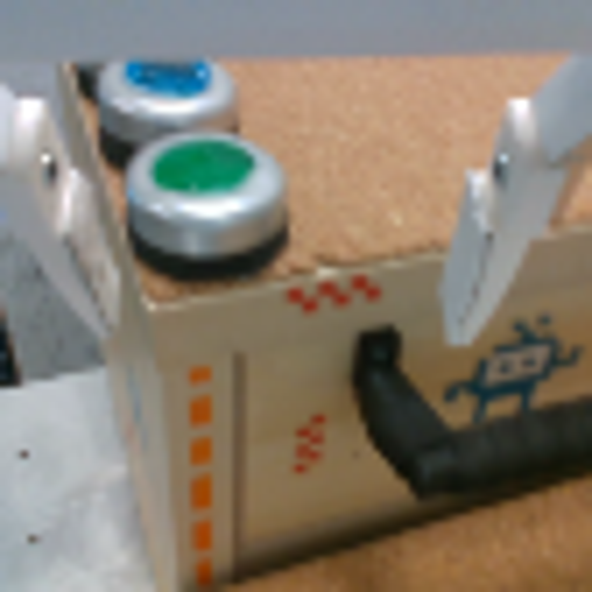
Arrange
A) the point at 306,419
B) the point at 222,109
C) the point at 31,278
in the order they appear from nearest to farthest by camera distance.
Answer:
1. the point at 222,109
2. the point at 306,419
3. the point at 31,278

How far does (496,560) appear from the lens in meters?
0.475

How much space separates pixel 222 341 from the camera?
0.338 meters

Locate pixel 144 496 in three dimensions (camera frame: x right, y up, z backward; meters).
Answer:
(-0.123, -0.156, -0.577)

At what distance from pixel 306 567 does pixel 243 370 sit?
0.173 metres

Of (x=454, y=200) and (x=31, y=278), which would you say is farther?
(x=31, y=278)

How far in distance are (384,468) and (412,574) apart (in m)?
0.068

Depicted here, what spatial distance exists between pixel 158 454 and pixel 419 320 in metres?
0.167

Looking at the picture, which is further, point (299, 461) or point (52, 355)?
point (52, 355)

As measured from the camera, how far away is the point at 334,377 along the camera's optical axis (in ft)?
1.271

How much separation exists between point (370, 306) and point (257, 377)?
65mm

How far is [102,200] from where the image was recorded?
411 mm

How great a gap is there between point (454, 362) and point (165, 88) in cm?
21.4

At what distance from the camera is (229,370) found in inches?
13.89

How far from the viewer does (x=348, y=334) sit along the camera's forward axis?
368 millimetres

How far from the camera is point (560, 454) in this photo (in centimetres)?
35.1

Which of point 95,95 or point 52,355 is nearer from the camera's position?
point 95,95

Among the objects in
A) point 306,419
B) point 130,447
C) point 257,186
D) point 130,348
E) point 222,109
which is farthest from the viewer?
point 130,447

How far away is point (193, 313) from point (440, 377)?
0.545 ft

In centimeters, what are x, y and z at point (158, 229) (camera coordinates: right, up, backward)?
(-6.0, 2.8, -30.7)

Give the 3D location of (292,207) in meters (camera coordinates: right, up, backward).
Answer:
(-0.005, 0.044, -0.366)

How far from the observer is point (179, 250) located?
30.8cm

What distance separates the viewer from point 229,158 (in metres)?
0.326
